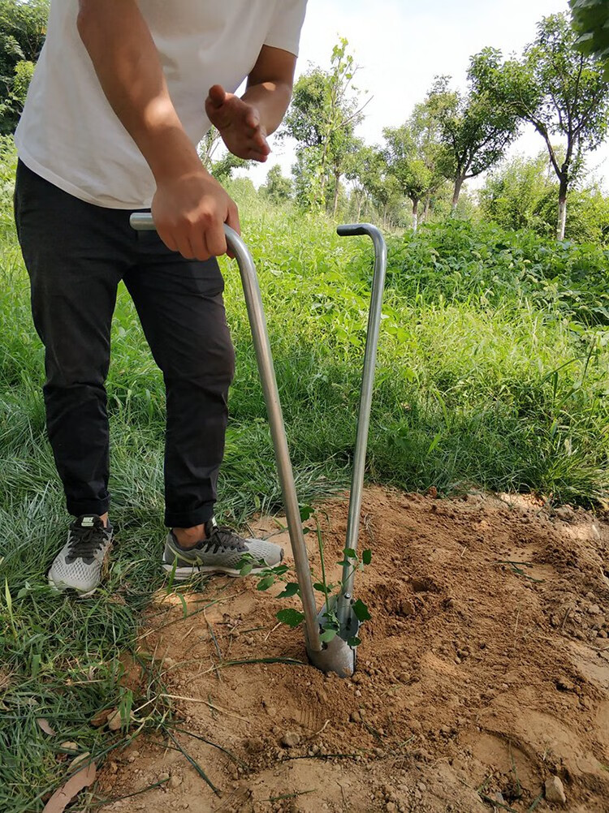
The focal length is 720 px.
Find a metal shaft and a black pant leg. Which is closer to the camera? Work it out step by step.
Metal shaft: pixel (273, 420), depth ≈ 114.2 cm
Black pant leg: pixel (73, 324), depth ≈ 146.0 cm
Depths: 114.2 < 146.0
Closer: metal shaft
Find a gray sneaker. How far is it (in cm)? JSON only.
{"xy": [218, 553], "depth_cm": 168.3}
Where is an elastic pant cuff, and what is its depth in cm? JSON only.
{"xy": [189, 517], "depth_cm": 165.5}
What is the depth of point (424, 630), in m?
1.53
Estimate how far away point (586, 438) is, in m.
2.30
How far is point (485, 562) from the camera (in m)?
1.79
